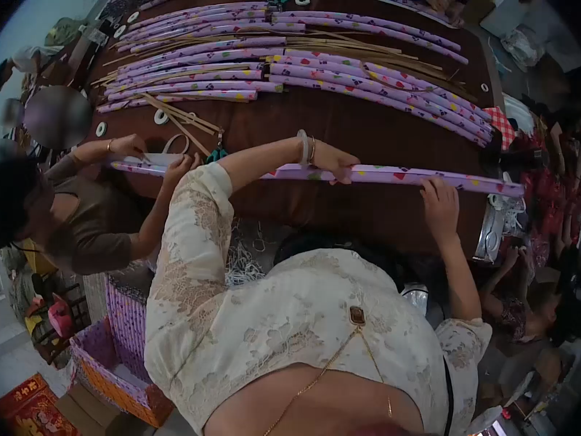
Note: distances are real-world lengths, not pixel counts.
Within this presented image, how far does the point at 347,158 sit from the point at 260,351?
35.8 cm

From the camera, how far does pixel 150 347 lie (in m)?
0.14

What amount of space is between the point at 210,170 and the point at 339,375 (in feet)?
1.01

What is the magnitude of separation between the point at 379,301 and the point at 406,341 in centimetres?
6.5

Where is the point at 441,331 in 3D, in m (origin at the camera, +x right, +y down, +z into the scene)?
(0.280, 0.206, 0.301)

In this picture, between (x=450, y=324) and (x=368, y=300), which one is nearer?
(x=368, y=300)

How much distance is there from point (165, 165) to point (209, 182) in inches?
15.35

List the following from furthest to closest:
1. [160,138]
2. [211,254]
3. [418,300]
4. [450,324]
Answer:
[418,300] > [160,138] > [450,324] > [211,254]

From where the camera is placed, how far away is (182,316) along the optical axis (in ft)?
0.56

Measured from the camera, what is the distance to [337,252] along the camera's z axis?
38.3 cm

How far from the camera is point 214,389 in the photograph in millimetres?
130

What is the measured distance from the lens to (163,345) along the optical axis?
0.14 meters

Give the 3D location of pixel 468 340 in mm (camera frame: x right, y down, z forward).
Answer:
(302, 203, 240)

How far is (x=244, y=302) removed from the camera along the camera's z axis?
203mm

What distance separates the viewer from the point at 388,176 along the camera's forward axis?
408 millimetres

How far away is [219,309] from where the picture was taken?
0.19 metres

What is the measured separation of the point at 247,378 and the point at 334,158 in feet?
1.20

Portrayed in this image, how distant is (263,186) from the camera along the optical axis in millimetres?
606

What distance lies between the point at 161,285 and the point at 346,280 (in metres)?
0.22

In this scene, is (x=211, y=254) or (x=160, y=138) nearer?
(x=211, y=254)

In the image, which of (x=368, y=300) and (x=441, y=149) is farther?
(x=441, y=149)

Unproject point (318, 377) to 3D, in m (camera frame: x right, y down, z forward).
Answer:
(0.024, 0.134, 0.152)

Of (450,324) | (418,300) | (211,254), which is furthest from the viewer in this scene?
(418,300)
